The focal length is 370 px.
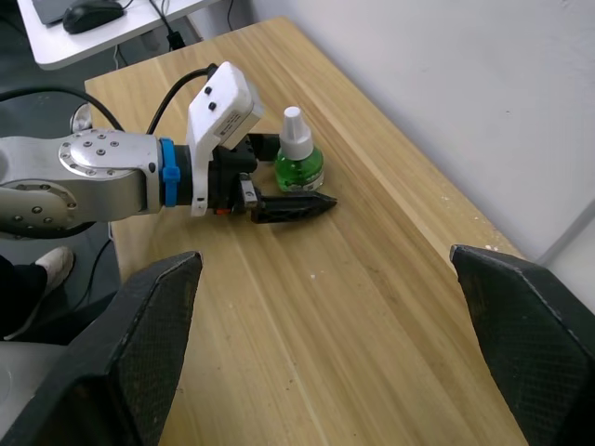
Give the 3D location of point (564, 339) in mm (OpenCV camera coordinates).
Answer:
(46, 20, 63)

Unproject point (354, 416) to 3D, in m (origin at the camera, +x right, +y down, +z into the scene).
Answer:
(0.036, 0.123, 0.230)

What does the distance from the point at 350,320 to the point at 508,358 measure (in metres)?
0.194

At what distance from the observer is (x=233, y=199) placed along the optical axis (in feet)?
0.970

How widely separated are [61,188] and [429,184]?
0.288m

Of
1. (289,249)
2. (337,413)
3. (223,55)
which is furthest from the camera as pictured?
(223,55)

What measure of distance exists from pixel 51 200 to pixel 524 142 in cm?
32.7

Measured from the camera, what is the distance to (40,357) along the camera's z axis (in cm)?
31.2

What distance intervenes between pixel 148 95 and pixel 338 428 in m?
0.433

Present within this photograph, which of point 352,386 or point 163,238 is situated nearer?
point 352,386

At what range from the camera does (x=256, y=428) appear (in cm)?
23.2

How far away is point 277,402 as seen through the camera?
0.239 m

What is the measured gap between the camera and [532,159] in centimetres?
26.3

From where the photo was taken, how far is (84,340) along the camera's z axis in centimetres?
6.2

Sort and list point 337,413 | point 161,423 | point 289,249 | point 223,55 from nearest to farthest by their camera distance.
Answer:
1. point 161,423
2. point 337,413
3. point 289,249
4. point 223,55

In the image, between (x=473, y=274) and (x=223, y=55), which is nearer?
(x=473, y=274)

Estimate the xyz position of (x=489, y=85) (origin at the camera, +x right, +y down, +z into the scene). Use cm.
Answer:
(14.4, -10.2, 27.3)

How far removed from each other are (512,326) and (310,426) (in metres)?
0.191

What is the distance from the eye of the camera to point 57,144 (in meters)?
0.249

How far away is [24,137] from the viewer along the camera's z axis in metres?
0.247

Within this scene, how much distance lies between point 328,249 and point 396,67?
0.212m

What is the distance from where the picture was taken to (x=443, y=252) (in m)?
0.291

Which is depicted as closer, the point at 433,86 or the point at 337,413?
the point at 337,413
